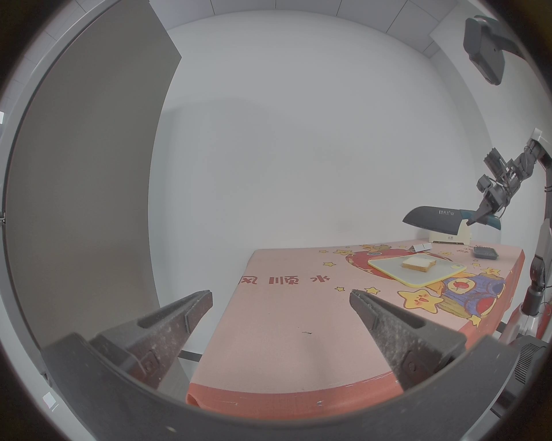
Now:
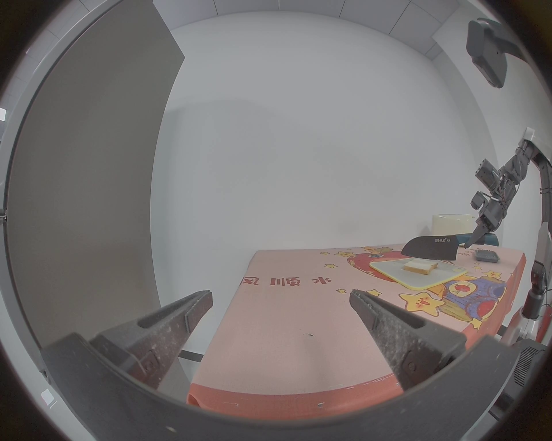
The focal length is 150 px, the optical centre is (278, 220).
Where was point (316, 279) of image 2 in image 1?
[314, 277]
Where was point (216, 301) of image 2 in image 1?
[216, 301]
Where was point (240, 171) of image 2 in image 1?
[238, 171]
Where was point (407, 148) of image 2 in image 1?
[404, 146]
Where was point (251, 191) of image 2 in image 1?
[249, 191]
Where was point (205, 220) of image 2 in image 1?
[203, 220]
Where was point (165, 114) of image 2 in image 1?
[162, 114]
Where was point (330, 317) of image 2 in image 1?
[328, 316]
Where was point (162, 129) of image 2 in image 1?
[159, 129]
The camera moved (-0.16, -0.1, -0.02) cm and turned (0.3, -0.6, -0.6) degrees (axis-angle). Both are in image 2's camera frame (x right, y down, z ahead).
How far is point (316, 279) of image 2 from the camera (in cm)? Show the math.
Match in image 1: (314, 277)
Lens distortion: small
With the camera's turn undone = (314, 277) rotated by (-0.3, 0.6, 0.6) degrees = (315, 278)
Disparity in x = 315 - 316 = -1 px, too small to triangulate
Depth by eye ≈ 33.2 cm
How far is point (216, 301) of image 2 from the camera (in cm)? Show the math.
Match in image 1: (216, 301)
Lens distortion: too large to triangulate
Depth by eye ≈ 64.2 cm
